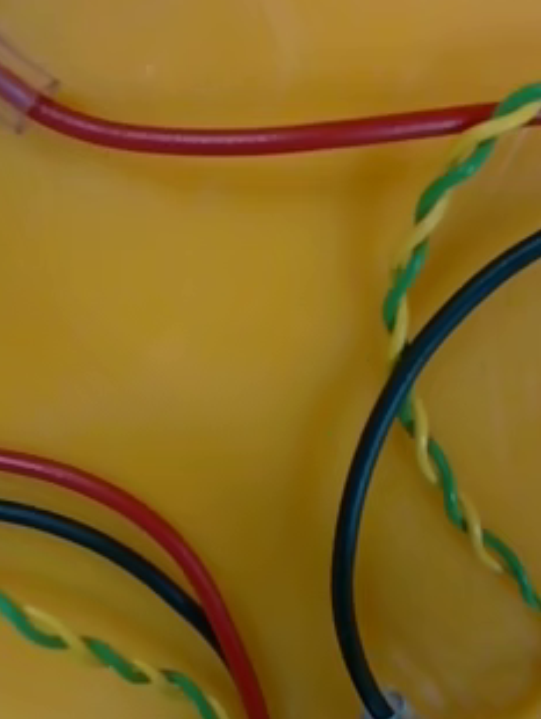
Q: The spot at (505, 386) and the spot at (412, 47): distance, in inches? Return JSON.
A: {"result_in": 1.1}
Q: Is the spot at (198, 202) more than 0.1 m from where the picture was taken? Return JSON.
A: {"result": false}
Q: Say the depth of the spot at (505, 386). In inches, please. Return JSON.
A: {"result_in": 3.0}
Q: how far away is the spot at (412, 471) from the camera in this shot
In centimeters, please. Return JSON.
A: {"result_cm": 8.0}
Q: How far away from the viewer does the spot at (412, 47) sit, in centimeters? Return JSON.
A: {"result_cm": 6.9}
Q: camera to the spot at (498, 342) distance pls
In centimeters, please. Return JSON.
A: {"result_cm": 7.6}
